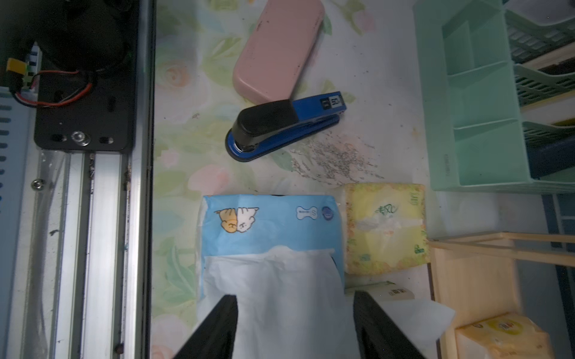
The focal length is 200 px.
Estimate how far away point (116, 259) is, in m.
0.19
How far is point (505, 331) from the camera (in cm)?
27.2
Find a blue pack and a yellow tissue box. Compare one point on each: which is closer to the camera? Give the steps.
Blue pack: pixel (248, 223), depth ≈ 18.6 cm
Yellow tissue box: pixel (384, 207), depth ≈ 24.3 cm
Depths: 18.6 < 24.3
Answer: blue pack
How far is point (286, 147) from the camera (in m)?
0.26
